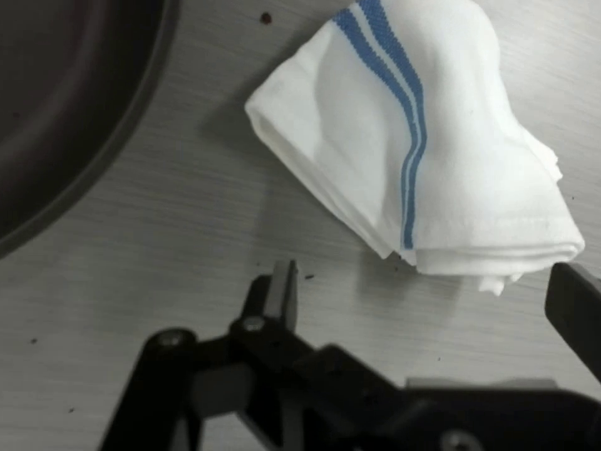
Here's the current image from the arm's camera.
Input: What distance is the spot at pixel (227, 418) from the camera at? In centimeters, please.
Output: 29.0
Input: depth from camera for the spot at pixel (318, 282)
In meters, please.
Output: 0.284
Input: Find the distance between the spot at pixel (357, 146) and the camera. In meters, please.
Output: 0.240
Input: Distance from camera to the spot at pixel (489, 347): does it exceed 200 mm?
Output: yes
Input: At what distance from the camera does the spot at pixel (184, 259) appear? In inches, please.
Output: 10.4
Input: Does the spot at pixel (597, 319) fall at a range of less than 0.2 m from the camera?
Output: yes
